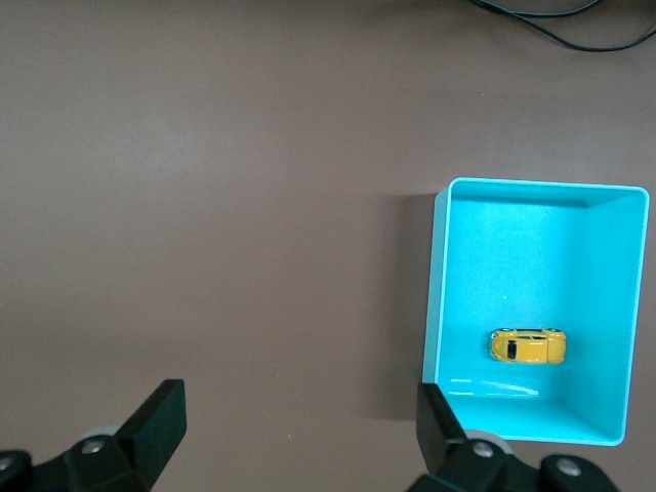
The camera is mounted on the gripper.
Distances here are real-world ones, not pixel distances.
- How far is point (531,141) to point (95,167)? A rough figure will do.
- approx 63cm
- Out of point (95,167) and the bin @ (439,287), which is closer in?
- That would be the bin @ (439,287).
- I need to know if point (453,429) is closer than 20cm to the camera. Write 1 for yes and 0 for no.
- 1
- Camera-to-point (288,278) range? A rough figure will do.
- About 58cm from the camera.
